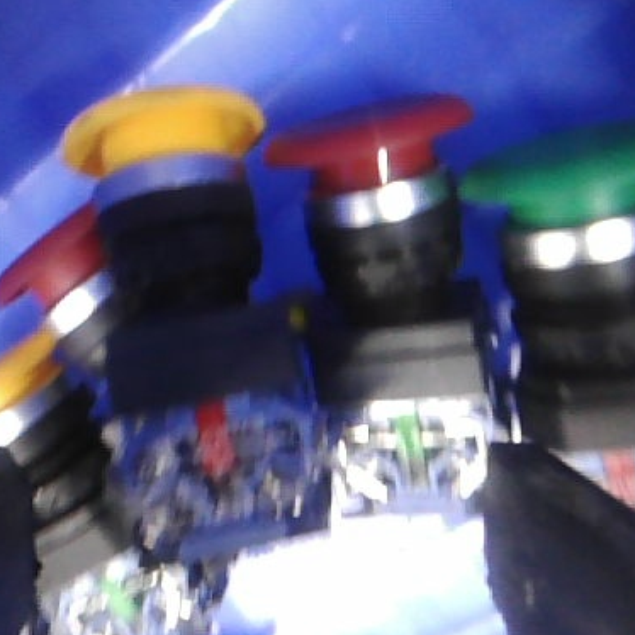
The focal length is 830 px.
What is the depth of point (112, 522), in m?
0.18
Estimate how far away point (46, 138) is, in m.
0.19
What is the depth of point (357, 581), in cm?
19.5
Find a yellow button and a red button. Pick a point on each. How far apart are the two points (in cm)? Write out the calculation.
Yellow button: pixel (160, 124), depth ≈ 15.7 cm
Red button: pixel (370, 124), depth ≈ 14.4 cm
Offset across the image ≈ 3.8 cm
Depth offset = 15.7 - 14.4 = 1.3 cm
Total distance = √(offset across the image² + depth offset²) = √(3.8² + 1.3²) = 4.0 cm
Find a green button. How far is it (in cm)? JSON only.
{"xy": [578, 172], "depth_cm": 13.4}
